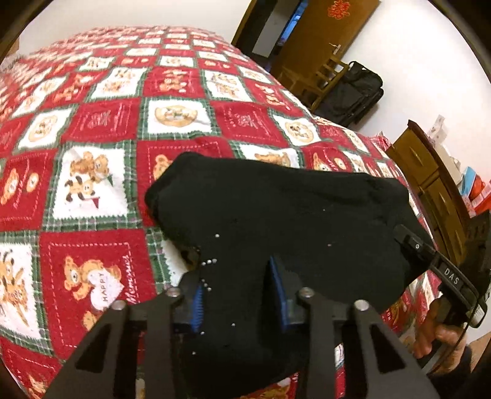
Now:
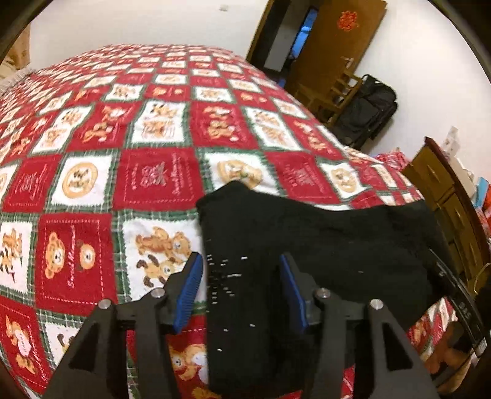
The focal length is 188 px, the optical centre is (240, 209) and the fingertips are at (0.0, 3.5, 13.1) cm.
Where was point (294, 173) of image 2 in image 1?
[236, 117]
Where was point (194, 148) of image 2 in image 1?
[142, 98]
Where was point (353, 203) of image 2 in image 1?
[305, 149]
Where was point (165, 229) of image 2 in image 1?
[91, 152]
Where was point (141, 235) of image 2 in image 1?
[75, 160]
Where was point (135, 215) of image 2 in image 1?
[72, 145]
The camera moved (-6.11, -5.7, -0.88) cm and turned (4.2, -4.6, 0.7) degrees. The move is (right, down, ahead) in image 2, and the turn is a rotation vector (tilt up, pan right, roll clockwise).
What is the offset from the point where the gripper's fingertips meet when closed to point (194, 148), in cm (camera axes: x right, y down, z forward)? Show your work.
Same point in image 1: (142, 98)
Lens distortion: too large to triangulate
Depth: about 22.7 cm
Right of the camera: about -5.8 cm
Down from the camera: about -7.8 cm
Offset = (right, down, depth) - fingertips = (-5.8, -7.8, 22.7) - (0.0, 3.5, 13.1) = (-5.8, -11.3, 9.6) cm
Would the fingertips close on that exact spot? no
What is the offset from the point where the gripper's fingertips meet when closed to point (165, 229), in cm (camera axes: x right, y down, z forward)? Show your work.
Same point in image 1: (91, 152)
Lens distortion: too large to triangulate
Depth: about 15.7 cm
Right of the camera: about -6.7 cm
Down from the camera: about 1.8 cm
Offset = (right, down, depth) - fingertips = (-6.7, 1.8, 15.7) - (0.0, 3.5, 13.1) = (-6.7, -1.7, 2.6) cm
Would the fingertips close on that exact spot? no
